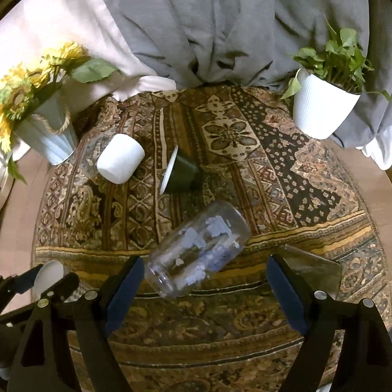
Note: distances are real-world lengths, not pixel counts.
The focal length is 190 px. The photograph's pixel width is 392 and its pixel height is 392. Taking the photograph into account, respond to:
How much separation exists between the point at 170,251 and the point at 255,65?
1.422ft

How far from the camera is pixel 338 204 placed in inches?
10.13

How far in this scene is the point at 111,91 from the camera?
402 mm

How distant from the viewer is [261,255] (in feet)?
0.761

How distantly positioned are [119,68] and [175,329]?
1.707 ft

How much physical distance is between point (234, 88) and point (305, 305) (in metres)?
0.522

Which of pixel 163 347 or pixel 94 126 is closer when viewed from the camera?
pixel 163 347

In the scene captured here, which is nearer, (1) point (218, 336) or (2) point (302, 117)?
(1) point (218, 336)

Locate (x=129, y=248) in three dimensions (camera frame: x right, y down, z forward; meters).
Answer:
(-0.097, 0.074, 0.251)

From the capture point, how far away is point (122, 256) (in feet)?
0.806

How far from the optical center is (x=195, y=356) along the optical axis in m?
0.169

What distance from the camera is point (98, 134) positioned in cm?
39.8

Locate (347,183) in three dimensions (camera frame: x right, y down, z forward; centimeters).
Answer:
(29.7, -2.9, 27.8)

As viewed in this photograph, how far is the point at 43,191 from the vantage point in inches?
13.01

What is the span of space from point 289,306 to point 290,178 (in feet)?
0.866

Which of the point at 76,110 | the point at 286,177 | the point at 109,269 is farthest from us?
the point at 76,110

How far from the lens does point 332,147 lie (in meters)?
0.326
